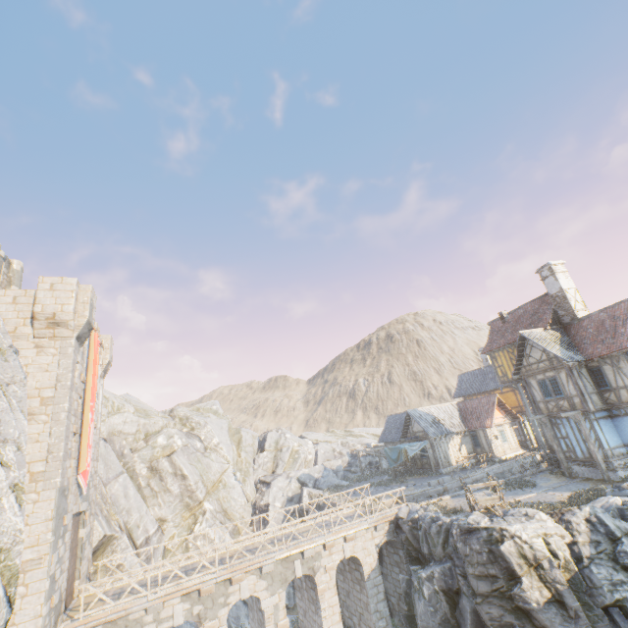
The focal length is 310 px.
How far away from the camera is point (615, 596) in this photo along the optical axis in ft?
38.3

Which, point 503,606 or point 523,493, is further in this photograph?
point 523,493

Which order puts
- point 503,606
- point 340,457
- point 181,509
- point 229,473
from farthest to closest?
point 340,457, point 229,473, point 181,509, point 503,606

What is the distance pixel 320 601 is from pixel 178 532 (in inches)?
650

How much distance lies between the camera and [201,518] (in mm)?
28969

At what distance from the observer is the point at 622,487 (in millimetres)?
15734

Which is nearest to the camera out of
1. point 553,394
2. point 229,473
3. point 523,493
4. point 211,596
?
point 211,596

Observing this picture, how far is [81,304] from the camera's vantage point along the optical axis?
624 inches

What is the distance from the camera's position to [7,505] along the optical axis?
7.36 meters

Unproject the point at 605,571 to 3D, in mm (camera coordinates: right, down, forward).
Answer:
(11381, 10042, 12242)

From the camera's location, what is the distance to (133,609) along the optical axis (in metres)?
13.8

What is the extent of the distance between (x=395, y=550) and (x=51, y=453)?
20233 millimetres

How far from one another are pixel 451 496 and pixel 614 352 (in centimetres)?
1360

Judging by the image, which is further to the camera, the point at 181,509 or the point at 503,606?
the point at 181,509

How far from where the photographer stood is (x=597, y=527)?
1343 centimetres

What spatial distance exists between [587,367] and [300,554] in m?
21.3

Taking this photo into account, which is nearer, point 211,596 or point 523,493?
point 211,596

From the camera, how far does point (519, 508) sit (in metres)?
15.1

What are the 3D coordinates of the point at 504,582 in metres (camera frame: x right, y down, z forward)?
(8.32, 11.71, 13.70)

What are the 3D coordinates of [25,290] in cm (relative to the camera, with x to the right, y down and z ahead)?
(-1389, -111, 1509)

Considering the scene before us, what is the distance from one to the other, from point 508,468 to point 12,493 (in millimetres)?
34476

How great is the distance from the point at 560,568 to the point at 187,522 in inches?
1097

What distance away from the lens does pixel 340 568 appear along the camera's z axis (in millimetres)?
20781
